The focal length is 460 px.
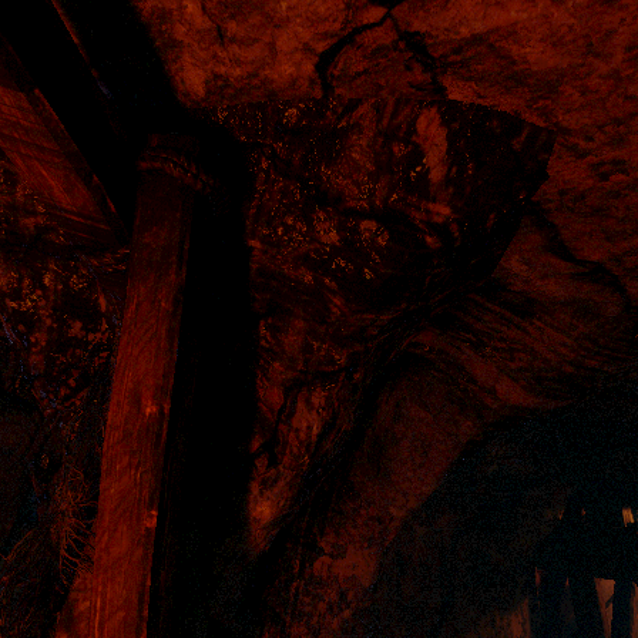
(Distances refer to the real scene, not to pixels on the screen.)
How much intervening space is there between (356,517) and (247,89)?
198 cm

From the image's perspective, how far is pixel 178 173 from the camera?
3.86ft

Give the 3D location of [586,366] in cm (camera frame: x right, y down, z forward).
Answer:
(110, 21, 191)

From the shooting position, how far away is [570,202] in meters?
1.45

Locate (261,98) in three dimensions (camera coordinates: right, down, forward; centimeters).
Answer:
(-17, -62, 135)

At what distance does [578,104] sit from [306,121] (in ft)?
2.31

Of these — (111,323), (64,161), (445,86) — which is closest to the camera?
(64,161)

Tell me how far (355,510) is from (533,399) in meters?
1.04

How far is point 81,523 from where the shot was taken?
1377 mm

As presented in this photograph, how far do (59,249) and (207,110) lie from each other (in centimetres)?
78

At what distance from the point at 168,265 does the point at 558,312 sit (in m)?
1.49

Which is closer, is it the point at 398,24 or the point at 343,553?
the point at 398,24

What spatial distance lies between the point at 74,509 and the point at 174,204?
101 centimetres

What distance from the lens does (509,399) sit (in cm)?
207

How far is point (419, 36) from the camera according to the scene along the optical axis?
44.8 inches

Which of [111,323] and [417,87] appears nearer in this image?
[417,87]

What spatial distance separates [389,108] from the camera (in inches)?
51.3

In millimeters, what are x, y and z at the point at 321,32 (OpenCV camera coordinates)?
(3, -682, 1164)

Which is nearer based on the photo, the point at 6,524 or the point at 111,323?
the point at 111,323

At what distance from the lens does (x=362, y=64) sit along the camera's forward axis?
1.22m

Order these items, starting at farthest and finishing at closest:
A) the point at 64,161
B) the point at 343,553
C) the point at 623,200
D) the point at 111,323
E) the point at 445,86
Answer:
the point at 343,553
the point at 111,323
the point at 623,200
the point at 445,86
the point at 64,161

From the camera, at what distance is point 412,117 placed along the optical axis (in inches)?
51.2

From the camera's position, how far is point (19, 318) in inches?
69.2
